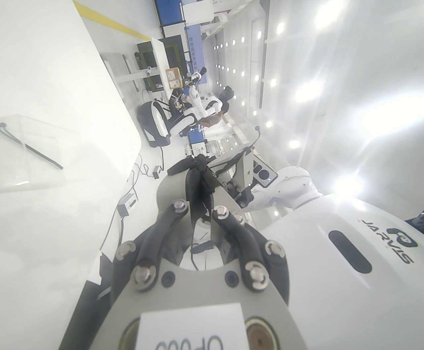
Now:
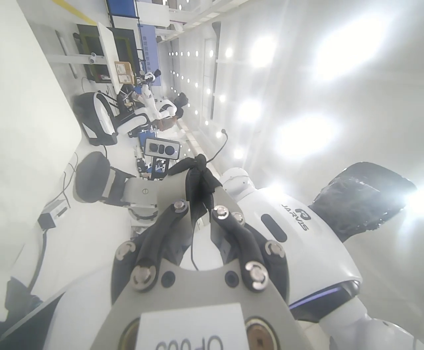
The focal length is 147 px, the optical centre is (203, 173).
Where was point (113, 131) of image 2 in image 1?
[167, 133]
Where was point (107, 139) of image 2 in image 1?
[162, 141]
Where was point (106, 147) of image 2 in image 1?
[162, 148]
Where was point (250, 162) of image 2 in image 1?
[310, 153]
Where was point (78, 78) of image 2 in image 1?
[140, 91]
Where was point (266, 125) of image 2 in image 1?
[334, 105]
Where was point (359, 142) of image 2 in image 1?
out of view
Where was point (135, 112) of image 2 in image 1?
[184, 113]
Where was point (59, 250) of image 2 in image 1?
[131, 234]
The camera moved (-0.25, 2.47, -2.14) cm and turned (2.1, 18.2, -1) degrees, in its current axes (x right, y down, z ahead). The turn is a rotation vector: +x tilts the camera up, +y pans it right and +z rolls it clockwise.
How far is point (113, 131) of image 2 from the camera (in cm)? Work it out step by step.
Same point in image 1: (167, 133)
Lens distortion: small
Without the rotation = (167, 133) rotated by (-2.1, -18.2, 1) degrees = (113, 132)
Shift in y = 132 - 131 = 1 px, too small to triangulate
Estimated depth ~ 212.4 cm
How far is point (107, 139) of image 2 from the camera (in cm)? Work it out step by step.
Same point in image 1: (162, 141)
Lens distortion: small
Without the rotation = (162, 141) rotated by (-2.1, -18.2, 1) degrees = (106, 141)
Shift in y = 141 - 139 = 2 px, too small to triangulate
Estimated depth ~ 211.2 cm
